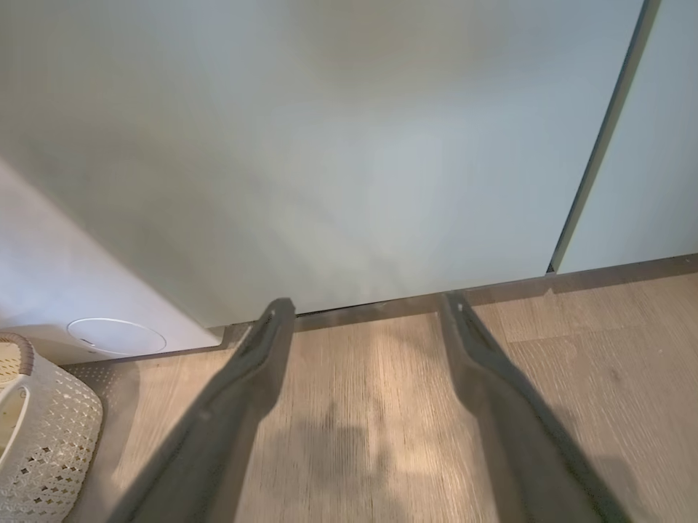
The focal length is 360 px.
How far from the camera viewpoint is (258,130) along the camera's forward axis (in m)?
0.236

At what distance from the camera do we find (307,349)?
504 millimetres

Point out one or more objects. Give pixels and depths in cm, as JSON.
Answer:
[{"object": "basket", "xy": [41, 429], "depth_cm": 39.7}, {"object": "washing machine", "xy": [13, 276], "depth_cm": 35.1}]

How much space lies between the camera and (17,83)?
0.203 meters

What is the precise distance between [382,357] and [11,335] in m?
0.452

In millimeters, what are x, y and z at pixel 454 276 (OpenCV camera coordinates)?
(117, 17, 387)

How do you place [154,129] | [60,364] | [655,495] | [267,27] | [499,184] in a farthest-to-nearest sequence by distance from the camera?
[60,364]
[655,495]
[499,184]
[154,129]
[267,27]

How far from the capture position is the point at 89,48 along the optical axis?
191 millimetres

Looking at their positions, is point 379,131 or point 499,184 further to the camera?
point 499,184

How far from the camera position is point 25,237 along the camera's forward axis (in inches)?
12.16

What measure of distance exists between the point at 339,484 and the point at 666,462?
0.342 meters

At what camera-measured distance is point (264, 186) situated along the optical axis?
0.895 feet

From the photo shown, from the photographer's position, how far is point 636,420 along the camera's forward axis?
0.361 meters

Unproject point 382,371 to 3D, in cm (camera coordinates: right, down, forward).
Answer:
(4.4, 14.4, 46.0)

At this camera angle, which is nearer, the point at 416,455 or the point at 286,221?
the point at 286,221

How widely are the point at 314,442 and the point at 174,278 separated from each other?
0.249 meters

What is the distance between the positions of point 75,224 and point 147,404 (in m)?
0.313

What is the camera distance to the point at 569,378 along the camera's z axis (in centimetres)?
40.4
